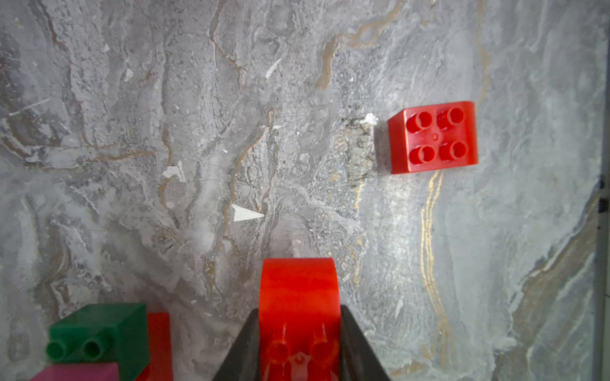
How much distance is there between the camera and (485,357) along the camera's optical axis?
0.14 metres

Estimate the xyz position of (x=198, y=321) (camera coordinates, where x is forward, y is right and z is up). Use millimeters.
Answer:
(134, -63, -74)

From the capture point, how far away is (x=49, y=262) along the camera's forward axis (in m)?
0.13

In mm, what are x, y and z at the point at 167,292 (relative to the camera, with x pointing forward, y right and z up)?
(133, -82, -57)

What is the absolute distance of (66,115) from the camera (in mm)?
128

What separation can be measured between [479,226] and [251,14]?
18.4cm

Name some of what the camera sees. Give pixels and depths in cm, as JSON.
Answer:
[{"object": "loose red brick", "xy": [434, 137], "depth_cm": 11.4}]

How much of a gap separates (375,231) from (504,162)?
3.52 inches

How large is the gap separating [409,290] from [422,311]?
15 mm

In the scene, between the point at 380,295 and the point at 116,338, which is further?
the point at 380,295

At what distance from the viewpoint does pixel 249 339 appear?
0.07 metres

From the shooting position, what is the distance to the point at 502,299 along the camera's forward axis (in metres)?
0.13

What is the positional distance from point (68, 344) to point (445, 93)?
0.753 ft

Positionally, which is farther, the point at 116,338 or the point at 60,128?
the point at 60,128

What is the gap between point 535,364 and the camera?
136 mm

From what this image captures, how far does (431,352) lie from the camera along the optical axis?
0.444 feet

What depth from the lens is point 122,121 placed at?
0.13 m
